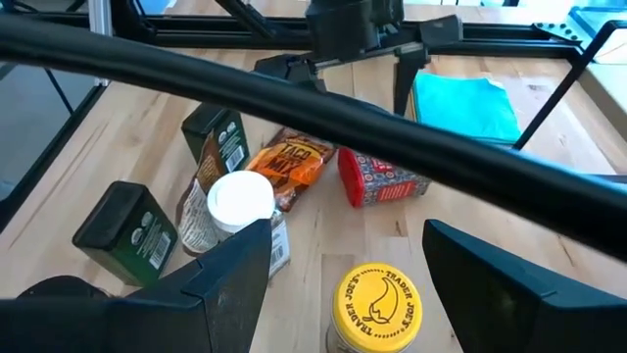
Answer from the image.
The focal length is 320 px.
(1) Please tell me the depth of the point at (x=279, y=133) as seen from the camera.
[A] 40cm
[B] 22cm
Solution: A
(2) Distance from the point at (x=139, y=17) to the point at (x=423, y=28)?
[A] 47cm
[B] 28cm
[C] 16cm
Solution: A
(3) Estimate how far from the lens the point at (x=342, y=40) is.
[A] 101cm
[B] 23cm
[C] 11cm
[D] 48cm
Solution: B
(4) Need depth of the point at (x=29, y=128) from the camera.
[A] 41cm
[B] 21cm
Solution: A
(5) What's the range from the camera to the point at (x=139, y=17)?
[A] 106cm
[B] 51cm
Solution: B
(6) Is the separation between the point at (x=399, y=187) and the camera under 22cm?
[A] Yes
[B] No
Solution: B
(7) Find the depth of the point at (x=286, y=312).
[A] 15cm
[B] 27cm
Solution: B
